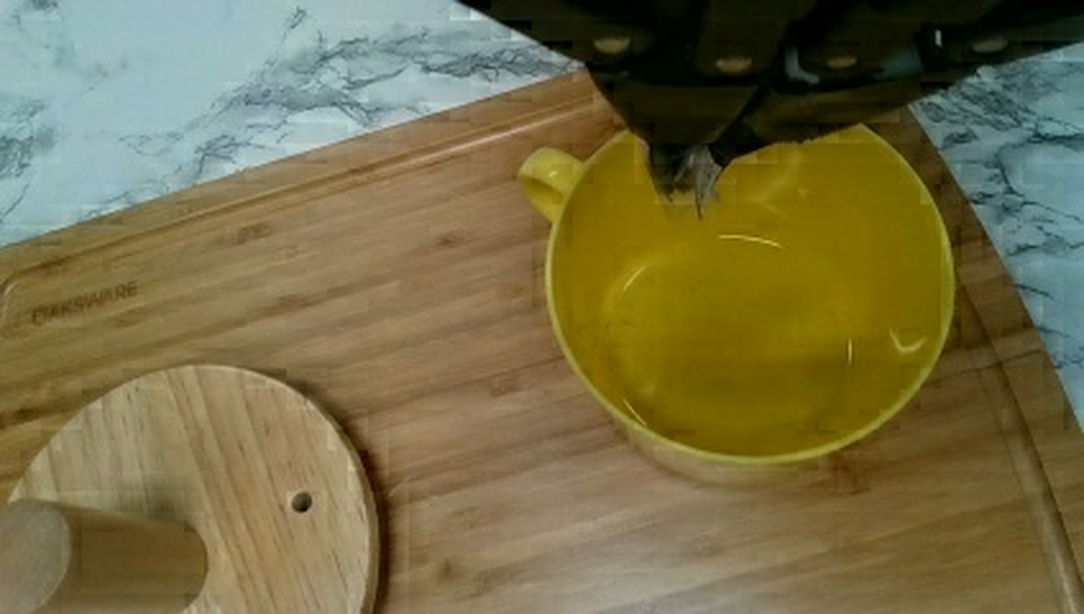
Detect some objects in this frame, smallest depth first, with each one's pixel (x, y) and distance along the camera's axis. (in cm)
- wooden paper towel holder: [190, 489]; 27.4 cm
- yellow mug: [806, 305]; 27.7 cm
- wooden cutting board: [392, 277]; 32.0 cm

